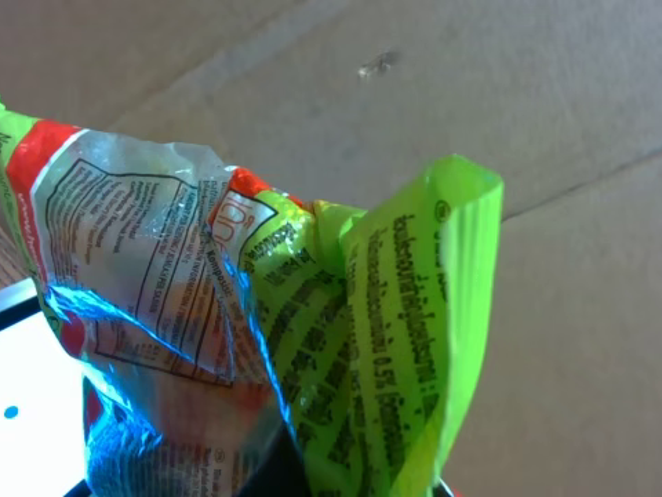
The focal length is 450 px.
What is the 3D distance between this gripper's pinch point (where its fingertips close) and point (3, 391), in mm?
127

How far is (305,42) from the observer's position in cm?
21.3

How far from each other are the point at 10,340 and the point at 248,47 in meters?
0.161

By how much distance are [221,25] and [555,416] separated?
27.8 cm

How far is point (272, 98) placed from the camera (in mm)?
225

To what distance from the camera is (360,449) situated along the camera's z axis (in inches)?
2.57

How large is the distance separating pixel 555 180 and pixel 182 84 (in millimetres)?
192

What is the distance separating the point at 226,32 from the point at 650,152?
8.23 inches

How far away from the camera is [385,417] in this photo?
0.066 meters

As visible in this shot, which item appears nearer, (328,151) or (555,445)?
(328,151)

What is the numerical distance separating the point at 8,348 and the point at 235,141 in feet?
0.442

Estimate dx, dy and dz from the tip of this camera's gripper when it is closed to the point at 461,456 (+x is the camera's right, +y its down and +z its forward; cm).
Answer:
(7.8, 9.4, 17.9)

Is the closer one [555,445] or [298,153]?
[298,153]

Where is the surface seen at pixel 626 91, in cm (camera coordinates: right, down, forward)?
(13.3, -7.1, 19.6)

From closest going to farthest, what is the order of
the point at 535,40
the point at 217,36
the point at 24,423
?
the point at 24,423
the point at 535,40
the point at 217,36

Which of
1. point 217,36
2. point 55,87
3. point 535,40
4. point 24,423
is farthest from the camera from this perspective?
point 55,87

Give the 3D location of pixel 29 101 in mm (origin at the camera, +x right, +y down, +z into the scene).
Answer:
(-166, -81, 247)

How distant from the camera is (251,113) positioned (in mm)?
229

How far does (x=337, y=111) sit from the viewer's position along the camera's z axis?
0.725 ft

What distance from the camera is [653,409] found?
24.3 centimetres

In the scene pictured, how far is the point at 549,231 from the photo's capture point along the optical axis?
0.222 metres

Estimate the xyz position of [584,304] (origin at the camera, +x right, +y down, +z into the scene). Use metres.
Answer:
(0.133, 0.029, 0.231)

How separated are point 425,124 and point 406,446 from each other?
179 mm

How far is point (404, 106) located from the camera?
215mm

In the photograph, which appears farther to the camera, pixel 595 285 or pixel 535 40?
pixel 595 285

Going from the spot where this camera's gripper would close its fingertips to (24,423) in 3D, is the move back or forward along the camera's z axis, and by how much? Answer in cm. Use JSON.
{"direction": "forward", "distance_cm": 5.9}

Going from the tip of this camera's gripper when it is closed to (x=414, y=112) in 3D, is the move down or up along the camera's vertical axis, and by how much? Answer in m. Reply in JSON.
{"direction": "up", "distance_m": 0.100}
